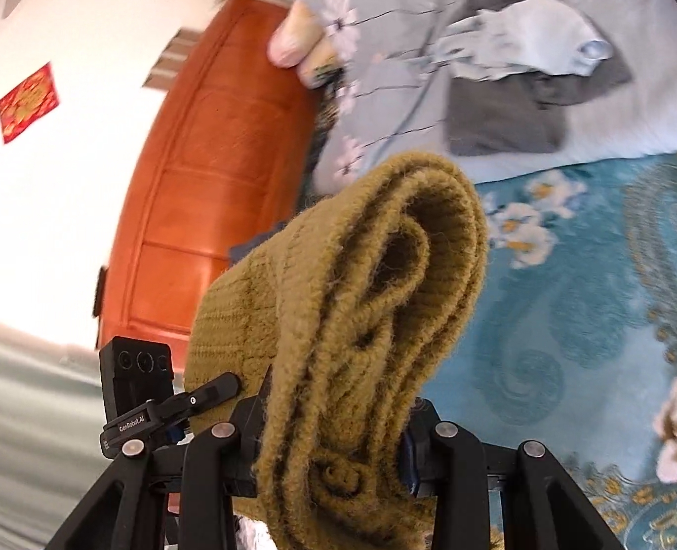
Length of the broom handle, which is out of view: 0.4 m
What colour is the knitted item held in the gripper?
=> It is a mustard or olive-yellow colour.
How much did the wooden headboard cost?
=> I can't tell the headboard's price from the photo.
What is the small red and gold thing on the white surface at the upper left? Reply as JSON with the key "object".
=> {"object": "paper wall decoration"}
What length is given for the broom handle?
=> 0.4 m
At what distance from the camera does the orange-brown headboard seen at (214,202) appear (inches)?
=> 37.8 in
